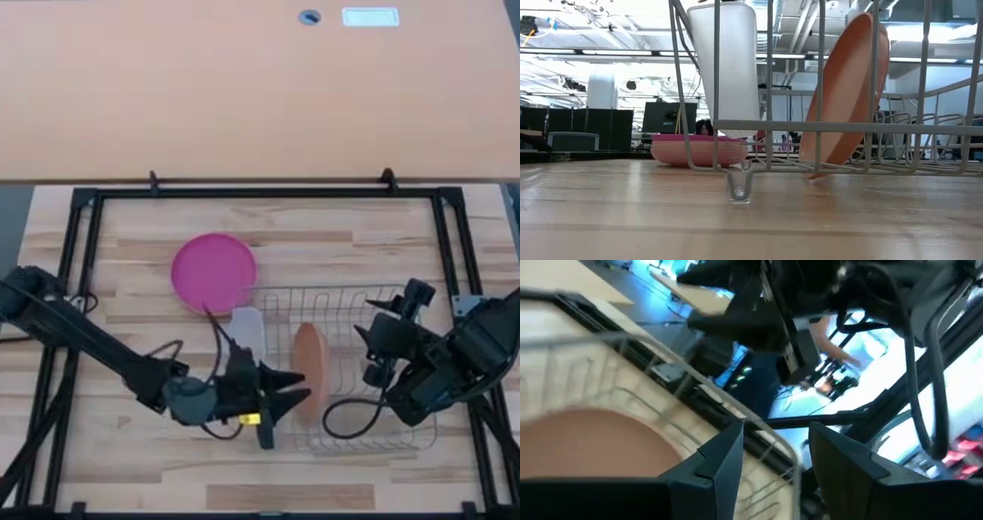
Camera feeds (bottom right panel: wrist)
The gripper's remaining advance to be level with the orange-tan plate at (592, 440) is 4.9 centimeters.
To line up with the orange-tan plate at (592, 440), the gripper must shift left.
